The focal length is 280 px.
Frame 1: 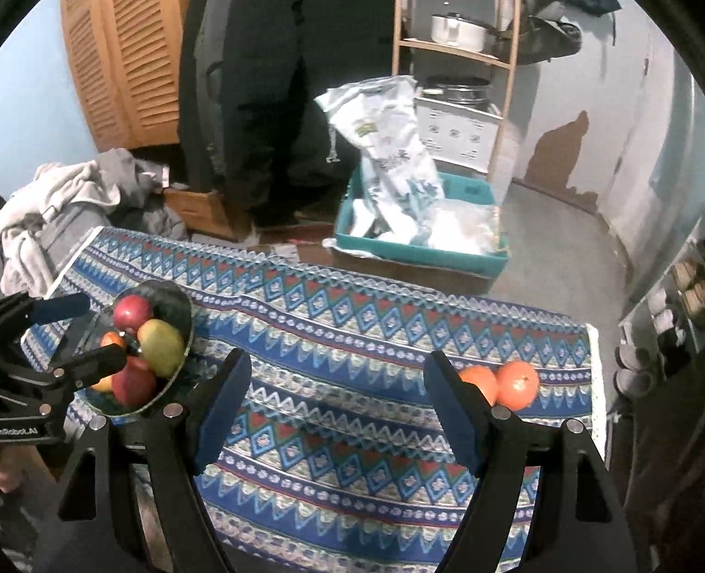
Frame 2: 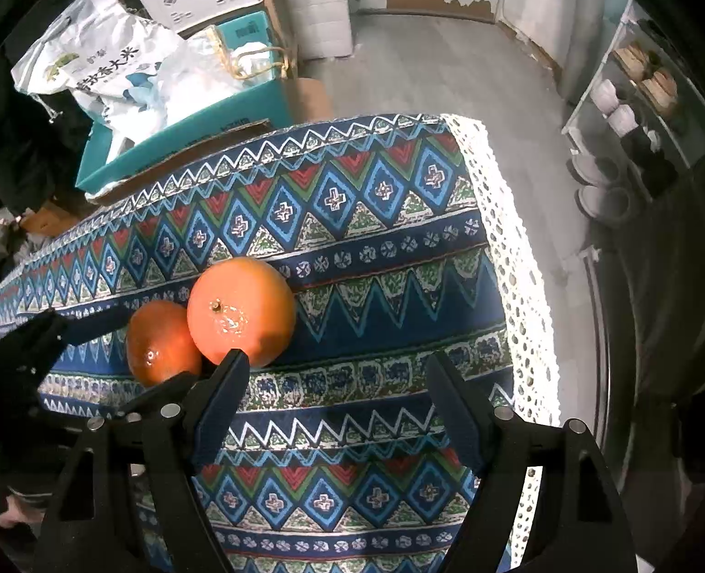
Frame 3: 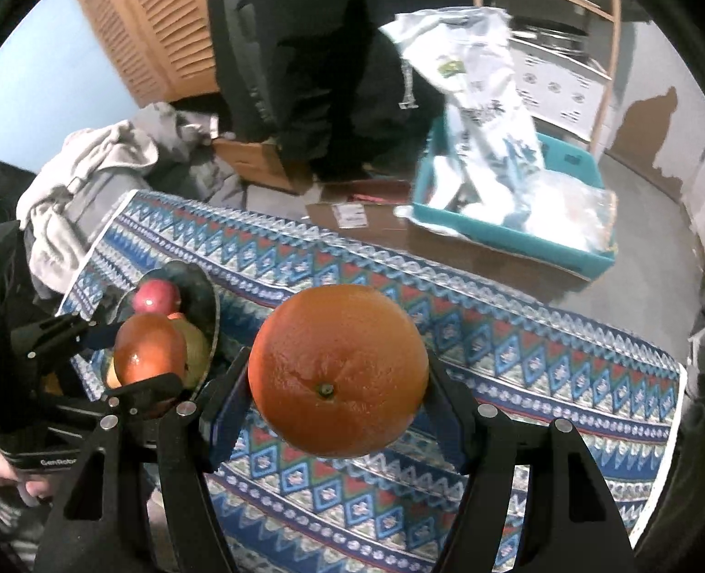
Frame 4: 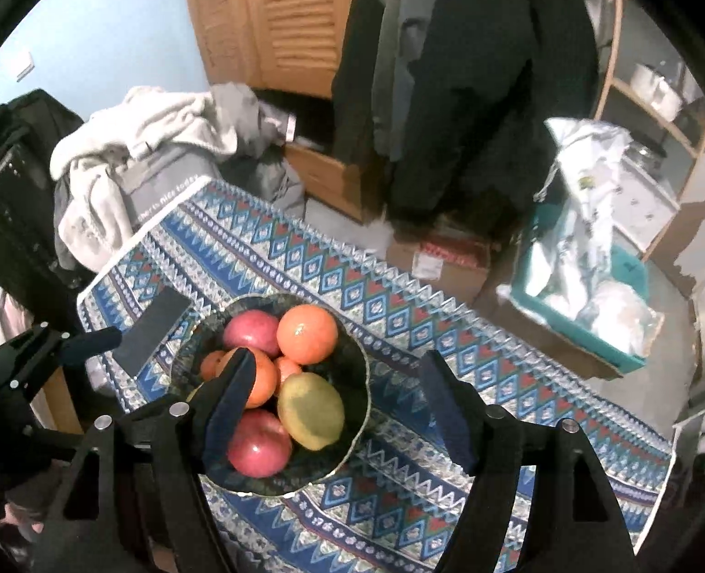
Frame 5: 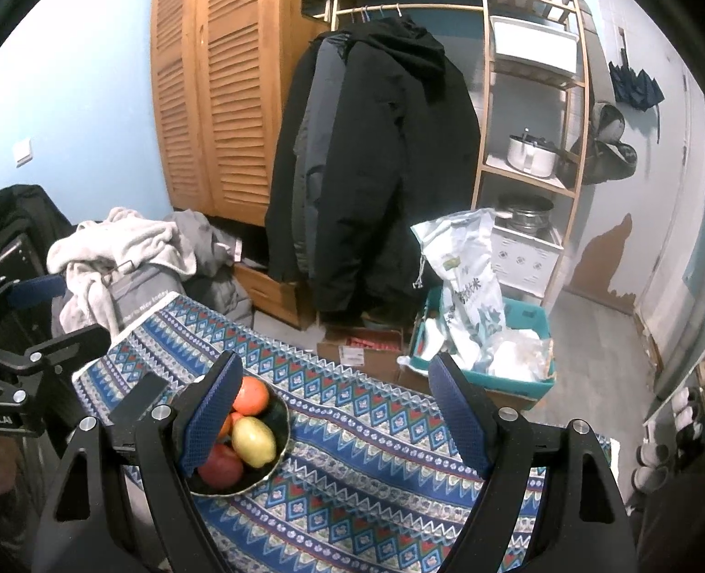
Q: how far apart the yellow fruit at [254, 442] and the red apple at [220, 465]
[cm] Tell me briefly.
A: That's roughly 6.4 centimeters.
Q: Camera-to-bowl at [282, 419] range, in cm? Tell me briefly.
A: Looks like 40.0 centimeters.
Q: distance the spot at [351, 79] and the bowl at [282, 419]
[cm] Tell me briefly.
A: Straight line: 67.3 centimeters.
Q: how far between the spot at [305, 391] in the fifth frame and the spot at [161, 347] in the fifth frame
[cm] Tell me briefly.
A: roughly 36.9 centimeters
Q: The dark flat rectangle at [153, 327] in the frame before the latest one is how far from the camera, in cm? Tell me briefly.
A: Roughly 35.3 centimeters.
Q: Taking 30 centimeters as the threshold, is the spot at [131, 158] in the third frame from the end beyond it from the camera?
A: Yep
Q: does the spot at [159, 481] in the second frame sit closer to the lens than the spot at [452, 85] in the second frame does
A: Yep
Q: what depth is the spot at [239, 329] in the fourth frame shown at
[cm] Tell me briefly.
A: Approximately 30.5 centimeters.
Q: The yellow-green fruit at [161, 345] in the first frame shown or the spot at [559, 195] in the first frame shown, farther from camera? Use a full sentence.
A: That would be the spot at [559, 195] in the first frame shown.
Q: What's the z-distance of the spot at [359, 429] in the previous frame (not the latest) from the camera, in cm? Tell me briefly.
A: About 24.8 centimeters.
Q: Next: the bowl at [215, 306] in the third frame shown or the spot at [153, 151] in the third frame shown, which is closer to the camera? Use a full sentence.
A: The bowl at [215, 306] in the third frame shown is closer.
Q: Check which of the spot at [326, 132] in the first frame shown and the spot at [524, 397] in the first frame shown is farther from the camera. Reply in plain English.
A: The spot at [326, 132] in the first frame shown, by depth.
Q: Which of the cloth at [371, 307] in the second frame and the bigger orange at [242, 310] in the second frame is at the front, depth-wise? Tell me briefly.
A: The bigger orange sits closer.
